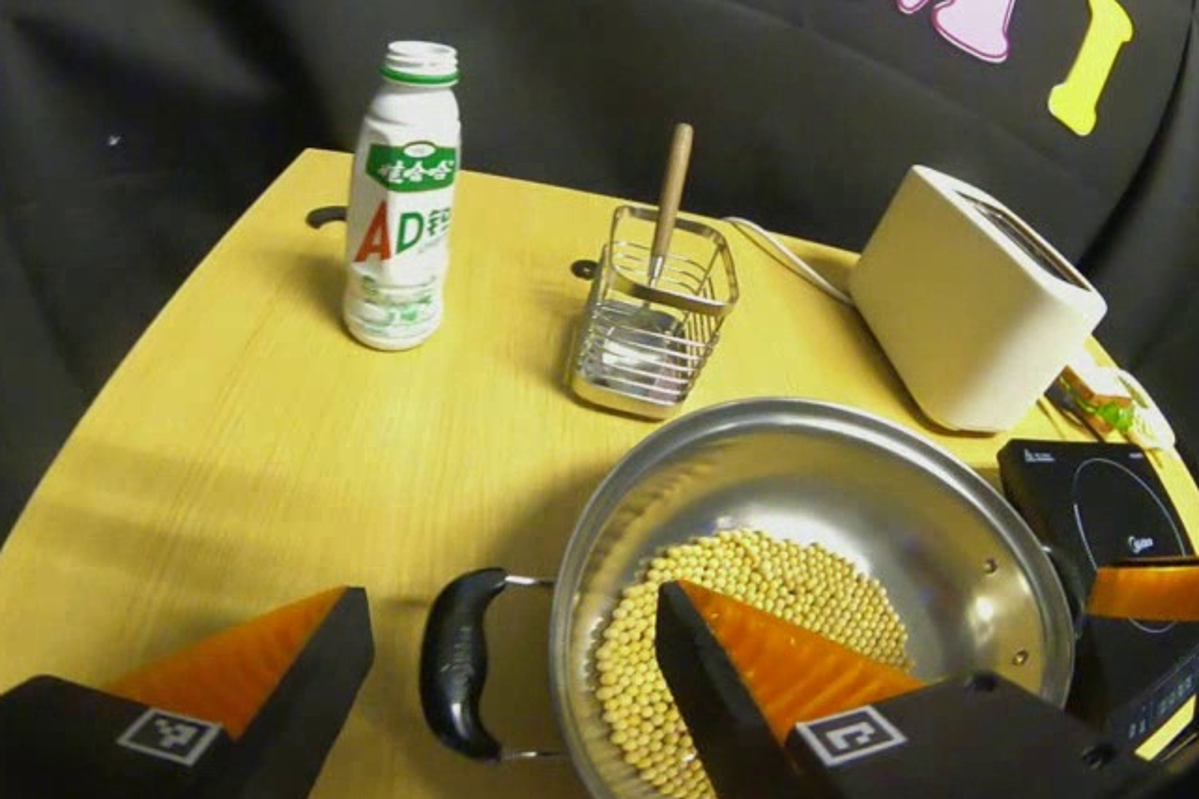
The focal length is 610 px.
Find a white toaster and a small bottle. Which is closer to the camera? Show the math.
White toaster: at (975, 300), depth ~ 37.3 cm
Small bottle: at (403, 174), depth ~ 28.9 cm
Comparison: 28.9 < 37.3
Closer: small bottle
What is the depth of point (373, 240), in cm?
31.2
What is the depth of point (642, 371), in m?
0.352
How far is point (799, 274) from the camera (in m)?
0.583
